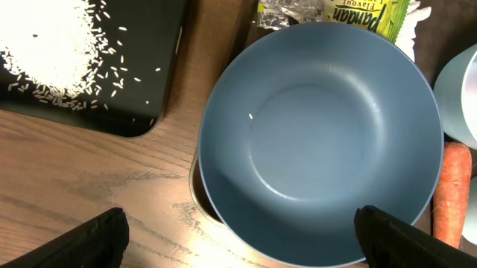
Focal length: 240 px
Gripper should approach the bowl near x=456, y=82. Up or down in the image? Format: JSON
=> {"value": "up"}
To get to the large dark blue round dish near x=322, y=138, what vertical direction in the photo does the carrot need to move in? Format: JSON
=> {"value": "up"}
Looking across the image horizontally, which side of the gripper fingers is the bowl near x=456, y=82 on? Format: JSON
=> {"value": "right"}
is the carrot right of the gripper? Format: JSON
=> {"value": true}
The gripper should line up with the large dark blue round dish near x=322, y=138; which way should it move sideways? Format: JSON
=> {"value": "right"}
